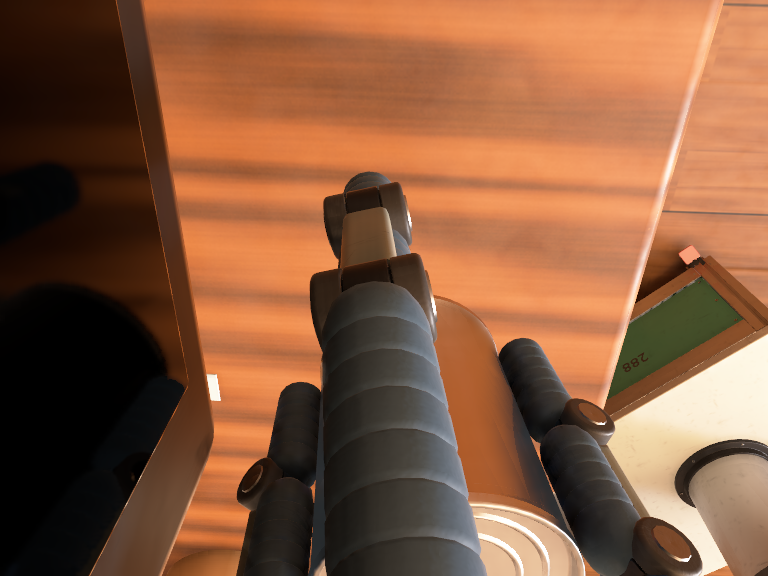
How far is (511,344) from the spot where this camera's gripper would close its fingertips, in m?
0.04

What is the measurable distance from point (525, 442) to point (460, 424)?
22mm

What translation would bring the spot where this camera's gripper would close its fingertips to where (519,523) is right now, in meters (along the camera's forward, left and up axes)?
(-0.048, -0.026, -0.037)

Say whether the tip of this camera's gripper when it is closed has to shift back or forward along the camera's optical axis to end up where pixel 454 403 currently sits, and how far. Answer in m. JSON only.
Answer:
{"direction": "back", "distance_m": 0.030}

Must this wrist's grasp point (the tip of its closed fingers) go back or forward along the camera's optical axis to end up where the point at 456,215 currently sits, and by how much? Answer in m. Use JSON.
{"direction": "forward", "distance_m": 0.176}

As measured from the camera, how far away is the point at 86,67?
0.10 m

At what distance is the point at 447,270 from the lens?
37.0cm

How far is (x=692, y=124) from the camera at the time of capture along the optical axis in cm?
107.5

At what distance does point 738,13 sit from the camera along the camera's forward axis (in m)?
0.98

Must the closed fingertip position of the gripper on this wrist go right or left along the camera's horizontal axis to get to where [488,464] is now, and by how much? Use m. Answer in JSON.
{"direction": "right", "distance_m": 0.019}

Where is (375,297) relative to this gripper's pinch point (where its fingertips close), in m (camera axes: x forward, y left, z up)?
(-0.100, 0.006, 0.016)

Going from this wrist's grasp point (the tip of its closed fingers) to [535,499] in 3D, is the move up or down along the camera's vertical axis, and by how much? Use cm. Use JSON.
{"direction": "down", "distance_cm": 3.1}

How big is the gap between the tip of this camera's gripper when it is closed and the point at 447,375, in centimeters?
2.4

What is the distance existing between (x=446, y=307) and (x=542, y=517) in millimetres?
84

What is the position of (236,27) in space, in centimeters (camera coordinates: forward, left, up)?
(30.0, 8.0, 14.2)

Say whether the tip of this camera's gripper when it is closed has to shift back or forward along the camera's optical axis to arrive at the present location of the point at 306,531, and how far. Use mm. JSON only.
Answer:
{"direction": "back", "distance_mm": 31}

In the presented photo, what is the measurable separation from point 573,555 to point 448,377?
0.172 ft

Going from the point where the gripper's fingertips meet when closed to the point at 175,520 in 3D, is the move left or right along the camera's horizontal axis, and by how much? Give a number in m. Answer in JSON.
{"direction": "left", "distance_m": 0.063}

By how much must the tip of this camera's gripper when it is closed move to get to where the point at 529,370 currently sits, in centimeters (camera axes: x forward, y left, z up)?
(-0.1, -4.1, -0.9)

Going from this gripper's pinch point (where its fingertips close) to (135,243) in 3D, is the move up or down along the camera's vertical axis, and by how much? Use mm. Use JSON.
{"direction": "up", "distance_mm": 27}
